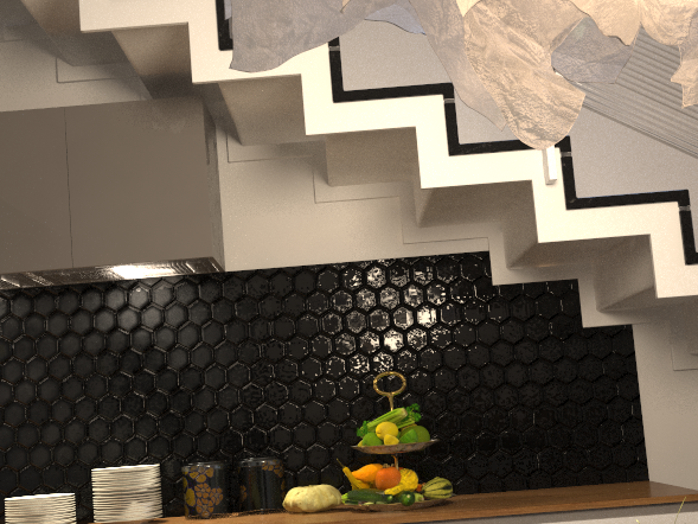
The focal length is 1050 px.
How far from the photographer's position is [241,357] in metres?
3.60

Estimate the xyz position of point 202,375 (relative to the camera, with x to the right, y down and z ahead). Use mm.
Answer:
(-506, 390, 3592)

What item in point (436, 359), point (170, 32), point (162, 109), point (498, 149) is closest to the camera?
point (498, 149)

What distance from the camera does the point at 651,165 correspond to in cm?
372

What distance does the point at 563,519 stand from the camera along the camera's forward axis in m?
2.96

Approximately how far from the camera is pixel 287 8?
1361mm

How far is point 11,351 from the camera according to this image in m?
3.60

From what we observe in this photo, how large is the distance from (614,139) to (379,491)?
1526 mm

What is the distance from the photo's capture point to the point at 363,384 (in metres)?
3.59

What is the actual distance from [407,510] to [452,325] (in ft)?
2.45

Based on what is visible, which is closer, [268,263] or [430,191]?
[430,191]

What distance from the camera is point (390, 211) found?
12.1ft

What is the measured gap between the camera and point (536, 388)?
11.8 feet

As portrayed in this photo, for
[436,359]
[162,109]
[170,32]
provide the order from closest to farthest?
[170,32] → [162,109] → [436,359]

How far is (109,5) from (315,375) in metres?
1.41

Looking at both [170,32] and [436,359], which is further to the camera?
[436,359]

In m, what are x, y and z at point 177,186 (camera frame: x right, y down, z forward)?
(-0.55, -0.24, 3.34)

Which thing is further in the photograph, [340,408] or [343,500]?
[340,408]

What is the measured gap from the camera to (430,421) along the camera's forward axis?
3.57 m

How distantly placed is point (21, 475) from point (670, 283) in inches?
87.1

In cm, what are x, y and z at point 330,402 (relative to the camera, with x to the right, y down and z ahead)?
(-7, 48, 358)

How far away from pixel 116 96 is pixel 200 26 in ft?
3.27

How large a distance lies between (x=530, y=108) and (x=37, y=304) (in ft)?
9.11
